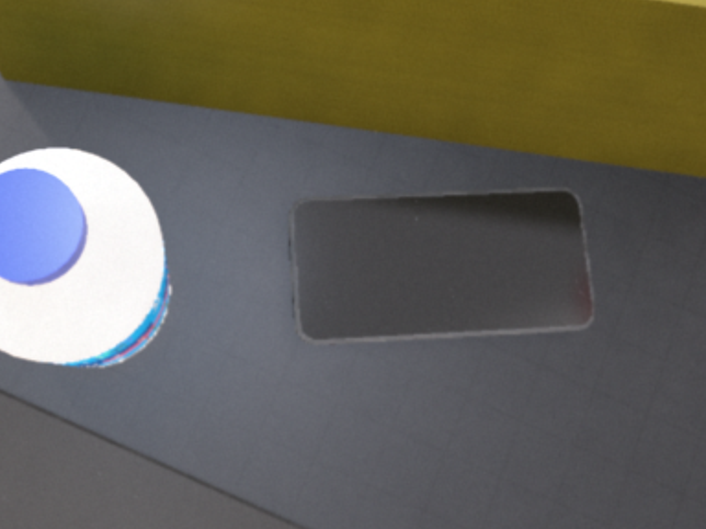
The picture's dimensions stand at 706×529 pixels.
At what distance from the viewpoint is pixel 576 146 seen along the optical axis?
1.395 ft

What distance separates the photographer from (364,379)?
0.414 metres

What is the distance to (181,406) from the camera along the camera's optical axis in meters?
0.397

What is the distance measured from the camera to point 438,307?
41.6 cm

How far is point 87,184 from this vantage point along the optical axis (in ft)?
0.845

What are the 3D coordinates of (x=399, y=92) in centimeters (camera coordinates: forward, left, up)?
(37.3, -1.9, 7.2)

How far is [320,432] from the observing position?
40.7 cm

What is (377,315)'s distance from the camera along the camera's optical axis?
41.1cm

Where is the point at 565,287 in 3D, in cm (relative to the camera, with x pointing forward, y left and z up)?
(42.9, -9.8, -1.0)

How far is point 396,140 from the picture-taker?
0.432 m

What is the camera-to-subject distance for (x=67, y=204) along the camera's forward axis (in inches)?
8.79
